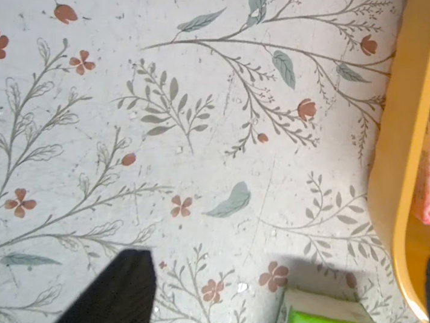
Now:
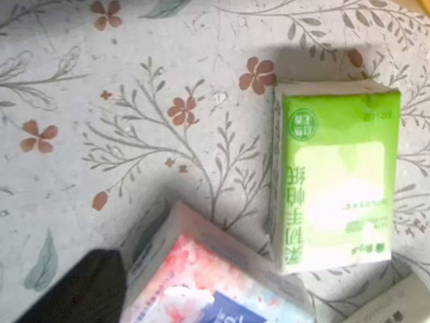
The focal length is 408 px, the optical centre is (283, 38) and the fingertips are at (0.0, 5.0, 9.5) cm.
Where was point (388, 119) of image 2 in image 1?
out of view
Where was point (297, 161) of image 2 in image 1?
out of view
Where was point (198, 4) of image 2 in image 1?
[245, 213]
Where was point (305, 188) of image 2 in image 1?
out of view
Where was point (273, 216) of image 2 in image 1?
out of view
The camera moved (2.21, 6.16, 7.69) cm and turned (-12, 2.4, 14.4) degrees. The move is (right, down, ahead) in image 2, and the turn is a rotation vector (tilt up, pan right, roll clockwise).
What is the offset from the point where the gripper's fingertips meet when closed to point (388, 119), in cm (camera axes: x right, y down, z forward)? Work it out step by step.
In image 1: out of view, so can't triangulate
Depth ≈ 17.1 cm
Right of the camera ≈ 4.4 cm
Down from the camera ≈ 3.2 cm
From the fingertips = (right, down, depth) - fingertips = (4.4, 3.2, 17.1) - (0.0, 5.0, 9.5) = (4.4, -1.8, 7.6) cm
Between the fingers? no
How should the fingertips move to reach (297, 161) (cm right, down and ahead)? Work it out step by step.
In image 1: out of view, so can't triangulate
Depth ≈ 16.4 cm
Right of the camera ≈ 0.6 cm
Down from the camera ≈ 4.7 cm
From the fingertips = (right, down, depth) - fingertips = (0.6, 4.7, 16.4) - (0.0, 5.0, 9.5) = (0.6, -0.3, 6.9) cm
Between the fingers? no
